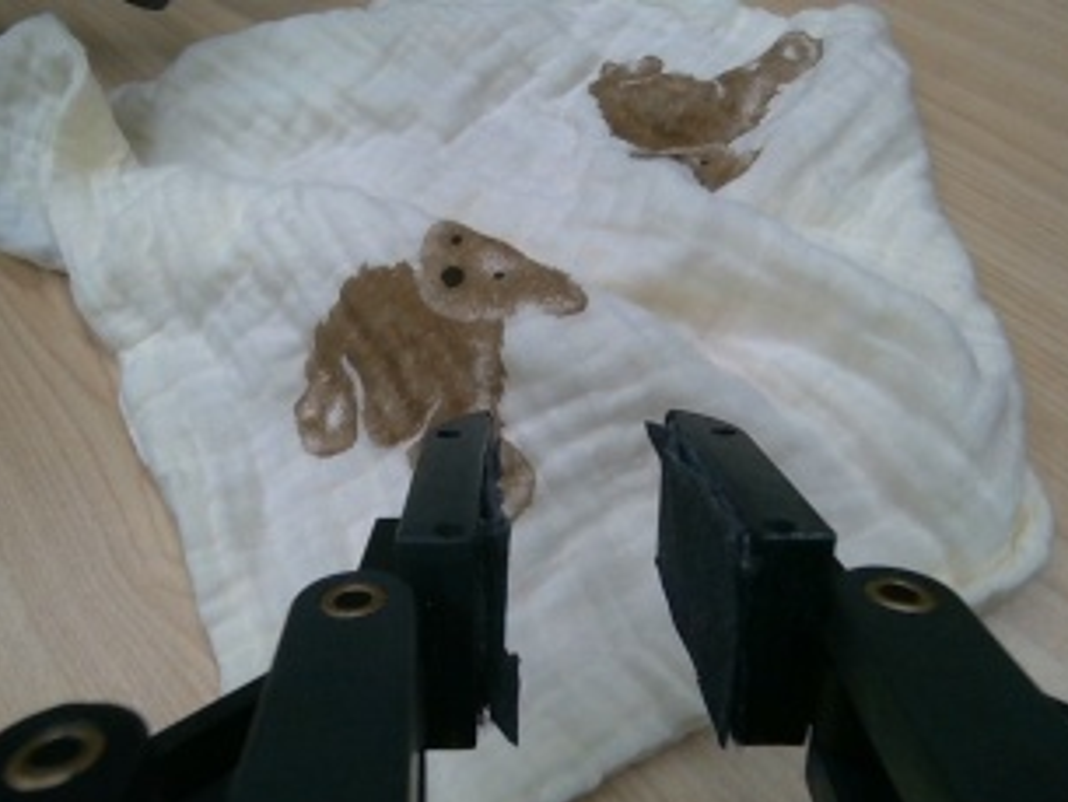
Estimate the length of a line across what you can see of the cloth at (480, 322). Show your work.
True span ≈ 22.4 cm
Endpoints: (157, 483), (913, 108)
Span in the image = √((913 - 157)² + (483 - 108)²) = 844 px
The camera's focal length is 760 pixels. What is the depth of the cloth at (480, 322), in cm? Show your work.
Depth = focal length · true span / span in the image = 760 · 22.4 / 844 = 20.2 cm
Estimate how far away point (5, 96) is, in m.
0.216
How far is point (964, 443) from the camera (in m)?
0.162
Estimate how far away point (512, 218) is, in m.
0.207
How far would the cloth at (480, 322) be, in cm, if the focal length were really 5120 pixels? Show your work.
Depth = focal length · true span / span in the image = 5120 · 22.4 / 844 = 135.9 cm
